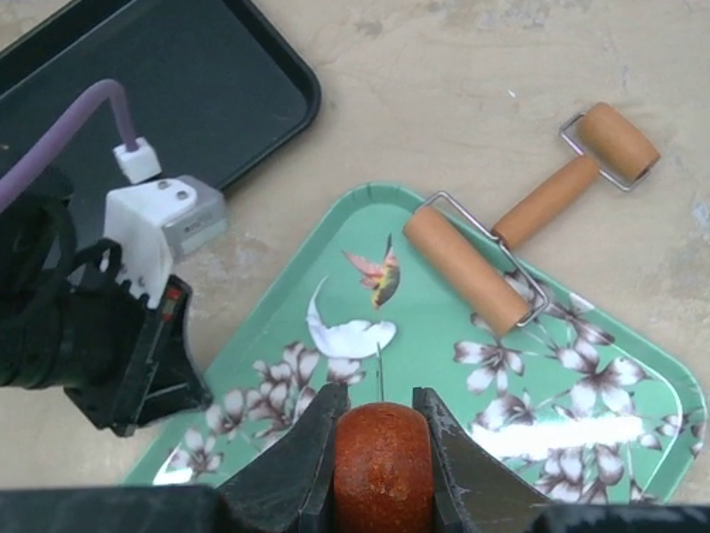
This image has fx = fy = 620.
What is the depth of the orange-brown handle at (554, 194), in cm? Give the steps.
Actual span: about 9.1 cm
Endpoints: (502, 238), (595, 161)
Span in pixels = sqrt((595 - 502)^2 + (238 - 161)^2) = 121 px
Depth = focal length * actual span / span in pixels = 620 * 9.1 / 121 = 46.6 cm
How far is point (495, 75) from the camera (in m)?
0.50
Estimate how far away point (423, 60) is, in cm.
51.0
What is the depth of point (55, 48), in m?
0.55
